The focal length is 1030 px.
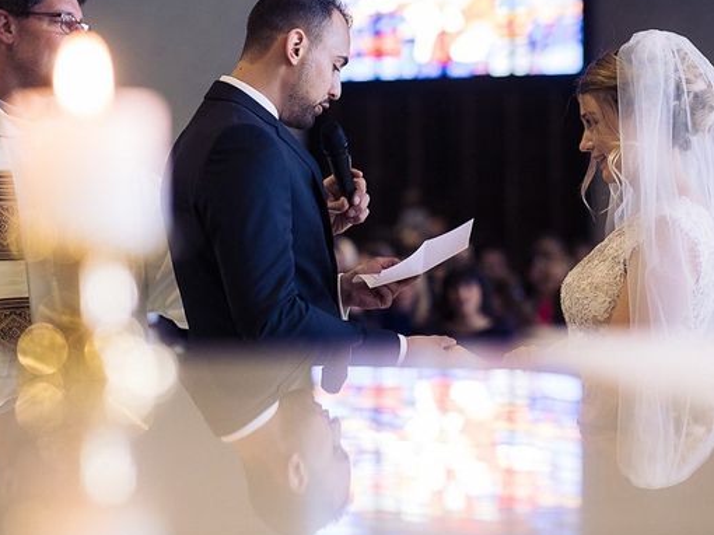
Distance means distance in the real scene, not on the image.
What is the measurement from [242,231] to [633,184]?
94 centimetres

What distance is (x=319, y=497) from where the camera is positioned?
3.04 ft

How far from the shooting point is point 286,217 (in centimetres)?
160

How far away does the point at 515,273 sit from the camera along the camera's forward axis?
703 cm

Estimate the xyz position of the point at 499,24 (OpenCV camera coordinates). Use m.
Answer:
(0.80, -1.37, 5.84)

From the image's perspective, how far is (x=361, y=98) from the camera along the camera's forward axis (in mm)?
6468

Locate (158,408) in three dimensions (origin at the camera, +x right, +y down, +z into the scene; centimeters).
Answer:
(-26, 18, 135)

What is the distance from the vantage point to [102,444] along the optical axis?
1.18 m

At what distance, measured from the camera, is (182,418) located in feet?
4.17

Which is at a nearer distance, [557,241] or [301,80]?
[301,80]

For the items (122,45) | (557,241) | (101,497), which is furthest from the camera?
(557,241)

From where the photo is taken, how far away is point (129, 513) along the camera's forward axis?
0.91 meters

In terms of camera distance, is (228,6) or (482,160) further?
(482,160)

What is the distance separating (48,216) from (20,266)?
0.34 feet

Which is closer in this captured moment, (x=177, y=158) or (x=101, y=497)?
(x=101, y=497)

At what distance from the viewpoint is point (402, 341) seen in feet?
5.74

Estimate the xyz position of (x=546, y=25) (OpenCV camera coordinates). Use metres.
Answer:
(1.06, -1.36, 5.80)

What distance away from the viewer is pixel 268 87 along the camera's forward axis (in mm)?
1808

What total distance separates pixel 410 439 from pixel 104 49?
425 cm

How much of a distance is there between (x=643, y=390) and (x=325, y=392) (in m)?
0.71

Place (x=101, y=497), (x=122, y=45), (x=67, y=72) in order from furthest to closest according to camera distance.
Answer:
(x=122, y=45)
(x=67, y=72)
(x=101, y=497)

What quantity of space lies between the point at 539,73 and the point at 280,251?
4.55 metres

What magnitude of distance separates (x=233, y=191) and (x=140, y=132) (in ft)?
12.7
